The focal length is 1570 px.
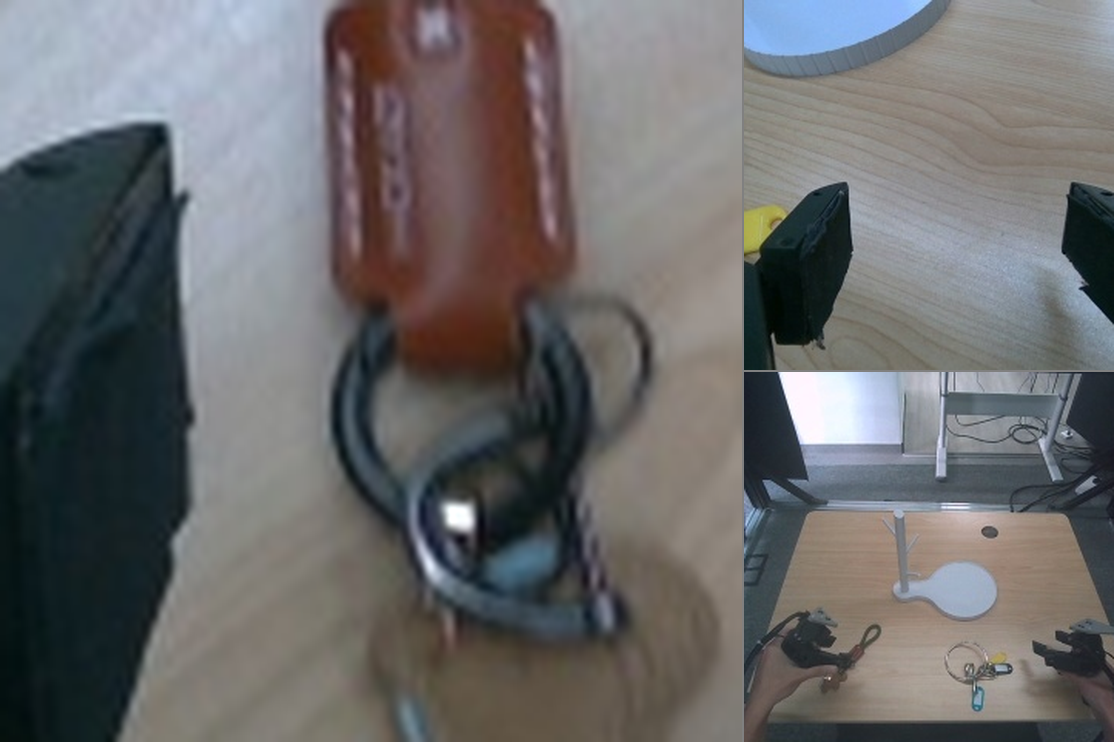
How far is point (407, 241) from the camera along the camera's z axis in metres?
0.163

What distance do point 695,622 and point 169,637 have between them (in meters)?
0.056

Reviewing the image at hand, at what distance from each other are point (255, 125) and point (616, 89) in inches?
1.60

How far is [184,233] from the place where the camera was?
17.3cm

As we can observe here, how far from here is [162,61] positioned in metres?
0.175

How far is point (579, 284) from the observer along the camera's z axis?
17.2cm

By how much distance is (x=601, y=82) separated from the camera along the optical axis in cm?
17.5

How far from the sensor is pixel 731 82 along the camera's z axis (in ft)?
0.574

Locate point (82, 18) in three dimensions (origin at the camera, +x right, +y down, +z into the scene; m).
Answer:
(-0.032, -0.040, 0.175)

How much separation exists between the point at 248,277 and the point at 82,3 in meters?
0.036

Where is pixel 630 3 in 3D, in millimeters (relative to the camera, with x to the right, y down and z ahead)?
(30, -42, 176)

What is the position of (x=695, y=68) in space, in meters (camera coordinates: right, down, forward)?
(0.037, -0.035, 0.175)

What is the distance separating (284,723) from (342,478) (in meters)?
0.026

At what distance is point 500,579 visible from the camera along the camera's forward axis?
0.165 meters

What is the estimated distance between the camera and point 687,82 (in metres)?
0.175

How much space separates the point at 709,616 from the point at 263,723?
4.9cm

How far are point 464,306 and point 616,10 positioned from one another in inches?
1.61

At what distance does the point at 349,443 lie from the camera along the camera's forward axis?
0.166 m
